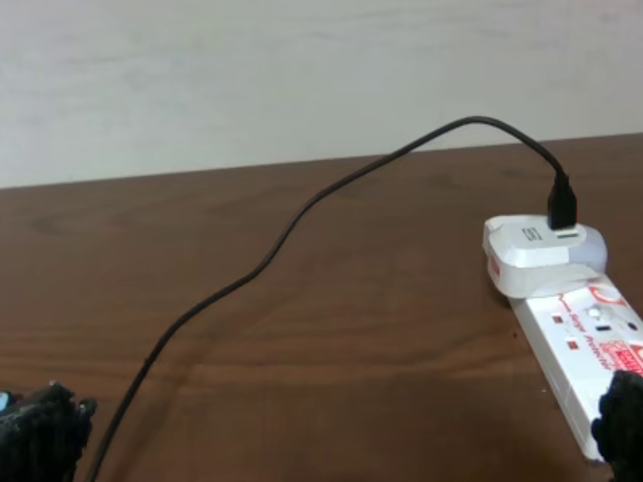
The white plug at (543, 260) sits on which side of the fingers, left or right?
Answer:
right
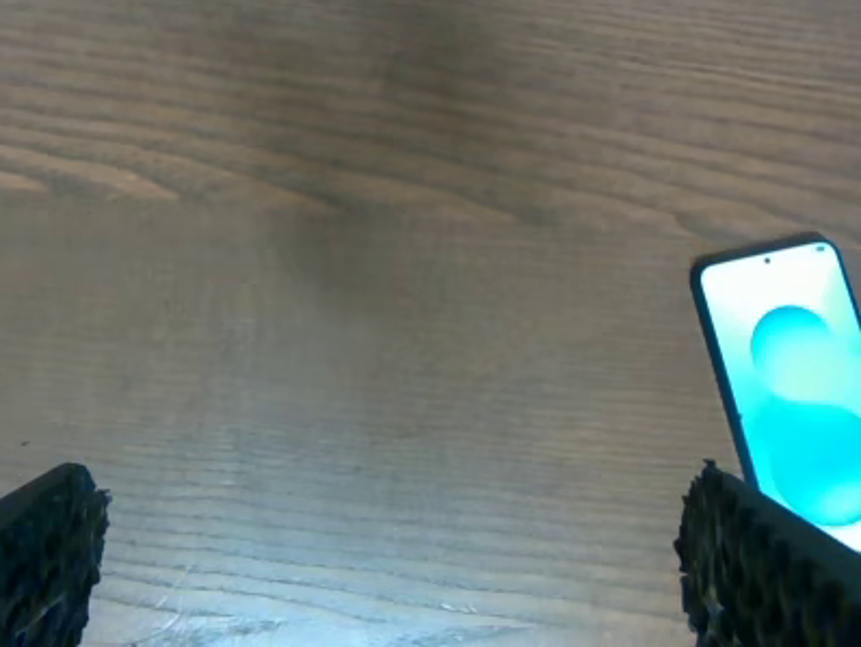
The phone at (814, 431) sits on which side of the fingers, left or right?
Answer:
right
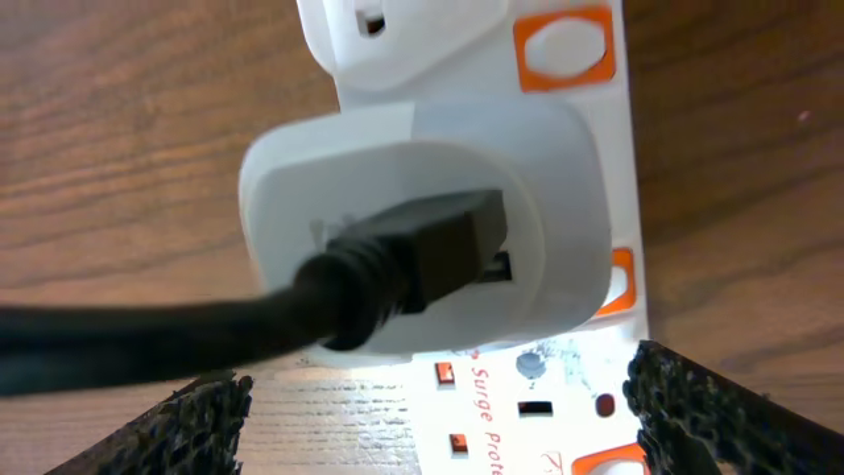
The white adapter at (344, 164) sits on which side of the fingers, left or right?
Answer:
left
